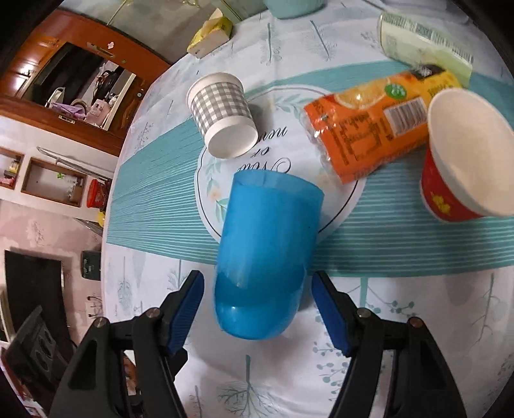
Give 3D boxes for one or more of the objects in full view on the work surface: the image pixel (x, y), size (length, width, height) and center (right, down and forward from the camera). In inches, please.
blue plastic cup: [267, 244], [3.9, 1.8, 2.7], [0.5, 1.4, 5.0] in

